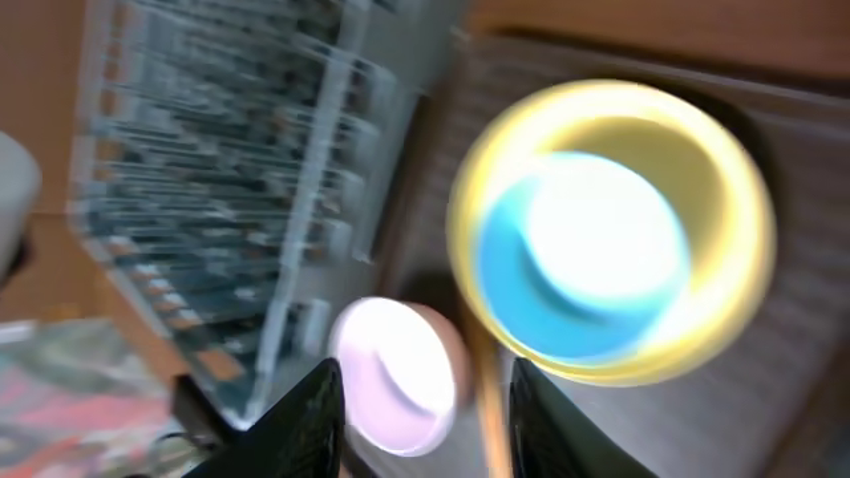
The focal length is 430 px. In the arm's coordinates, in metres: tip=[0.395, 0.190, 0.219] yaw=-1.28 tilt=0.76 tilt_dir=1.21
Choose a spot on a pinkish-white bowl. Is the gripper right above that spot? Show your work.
Pinkish-white bowl: at (392, 372)
Spot straight below the gripper: (635, 294)
Gap right in the image ≈ -0.201 m
Gap up in the image ≈ -0.087 m
Image right, in the arm's axes = (cos(yaw), sin(yaw)) = (cos(-1.28), sin(-1.28)) = (0.287, -0.958)
Image up, in the arm's axes = (-sin(yaw), cos(yaw)) = (0.958, 0.287)
Move = gap right * image right + gap up * image up = -0.201 * (0.287, -0.958) + (-0.087) * (0.958, 0.287) = (-0.141, 0.168) m
Goal = tip + move = (0.395, 0.190) + (-0.141, 0.168) = (0.254, 0.358) m
Length of the move = sqrt((-0.141)^2 + 0.168^2) = 0.219 m
Lined up (within 0.02 m)? 0.219 >= 0.02, so no
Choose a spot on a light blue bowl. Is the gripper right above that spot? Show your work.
Light blue bowl: at (583, 259)
Spot straight below the gripper: (635, 294)
Gap right in the image ≈ -0.031 m
Gap up in the image ≈ 0.021 m
Image right, in the arm's axes = (cos(yaw), sin(yaw)) = (cos(-1.28), sin(-1.28)) = (0.287, -0.958)
Image up, in the arm's axes = (-sin(yaw), cos(yaw)) = (0.958, 0.287)
Move = gap right * image right + gap up * image up = -0.031 * (0.287, -0.958) + 0.021 * (0.958, 0.287) = (0.011, 0.036) m
Goal = tip + move = (0.395, 0.190) + (0.011, 0.036) = (0.406, 0.226) m
Length of the move = sqrt(0.011^2 + 0.036^2) = 0.038 m
Lined up (within 0.02 m)? 0.038 >= 0.02, so no
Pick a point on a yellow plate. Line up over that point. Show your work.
Yellow plate: at (737, 173)
Spot straight below the gripper: (635, 294)
Gap right in the image ≈ 0.053 m
Gap up in the image ≈ 0.071 m
Image right, in the arm's axes = (cos(yaw), sin(yaw)) = (cos(-1.28), sin(-1.28)) = (0.287, -0.958)
Image up, in the arm's axes = (-sin(yaw), cos(yaw)) = (0.958, 0.287)
Move = gap right * image right + gap up * image up = 0.053 * (0.287, -0.958) + 0.071 * (0.958, 0.287) = (0.083, -0.030) m
Goal = tip + move = (0.395, 0.190) + (0.083, -0.030) = (0.478, 0.160) m
Length of the move = sqrt(0.083^2 + (-0.030)^2) = 0.088 m
Lined up before the move (within 0.02 m)? 0.088 >= 0.02, so no
